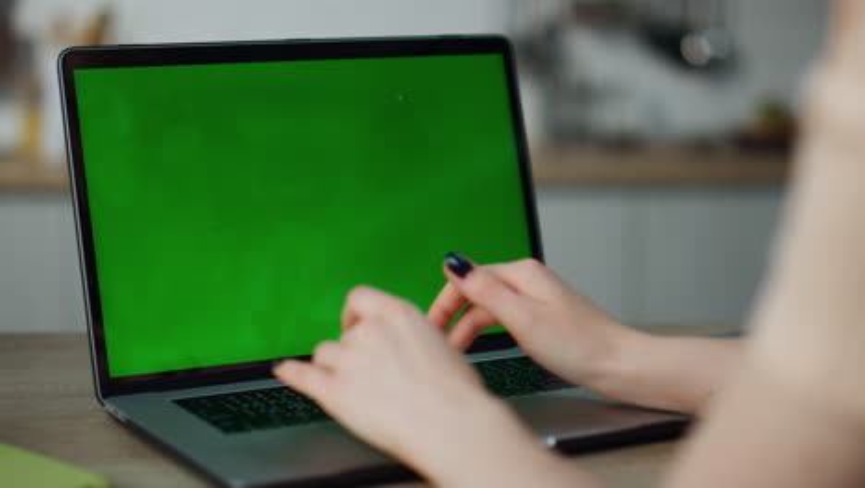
The depth of the green laptop screen is 4.3 feet.
